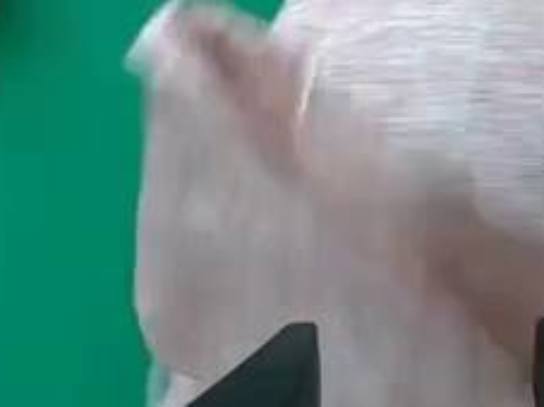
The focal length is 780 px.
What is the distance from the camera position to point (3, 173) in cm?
37.7

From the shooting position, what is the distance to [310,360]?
0.302 feet

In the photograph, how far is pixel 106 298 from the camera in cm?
35.9

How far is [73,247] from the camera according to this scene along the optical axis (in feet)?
1.202

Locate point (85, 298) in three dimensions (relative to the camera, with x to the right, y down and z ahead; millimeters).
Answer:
(-83, 43, 360)

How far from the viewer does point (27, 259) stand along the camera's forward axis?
1.200 ft

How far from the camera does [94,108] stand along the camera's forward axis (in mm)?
385

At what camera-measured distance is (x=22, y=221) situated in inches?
14.59

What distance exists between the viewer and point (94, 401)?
34.7 cm

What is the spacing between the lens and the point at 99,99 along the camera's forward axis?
0.386 m
